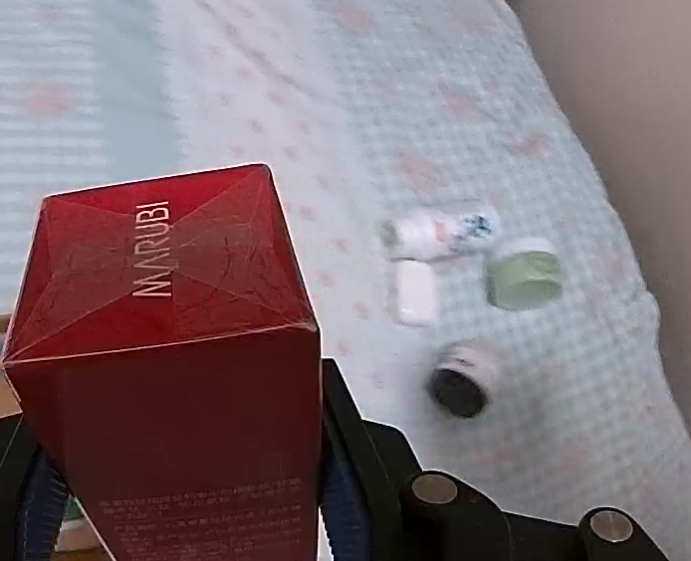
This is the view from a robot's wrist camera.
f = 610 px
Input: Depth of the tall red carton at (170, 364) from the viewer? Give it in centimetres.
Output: Approximately 7.9 cm
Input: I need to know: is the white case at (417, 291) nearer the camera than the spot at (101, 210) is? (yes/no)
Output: No
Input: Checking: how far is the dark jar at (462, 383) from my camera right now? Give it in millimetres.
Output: Approximately 496 mm
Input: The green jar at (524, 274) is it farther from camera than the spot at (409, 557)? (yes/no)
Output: Yes
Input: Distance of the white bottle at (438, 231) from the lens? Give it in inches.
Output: Approximately 21.2 in
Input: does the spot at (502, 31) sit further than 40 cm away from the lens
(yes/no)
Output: Yes
